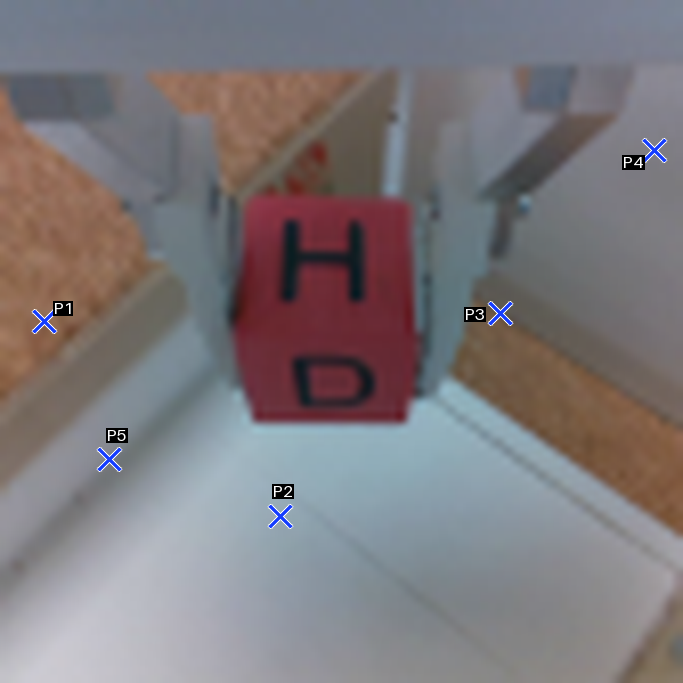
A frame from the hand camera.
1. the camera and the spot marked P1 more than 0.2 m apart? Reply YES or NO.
YES
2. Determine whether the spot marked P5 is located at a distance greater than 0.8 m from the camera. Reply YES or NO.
NO
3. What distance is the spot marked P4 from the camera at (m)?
0.348
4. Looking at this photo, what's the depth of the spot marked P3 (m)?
0.508
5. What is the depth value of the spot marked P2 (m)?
0.346
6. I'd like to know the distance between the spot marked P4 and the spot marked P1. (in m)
0.243
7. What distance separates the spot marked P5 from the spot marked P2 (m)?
0.072
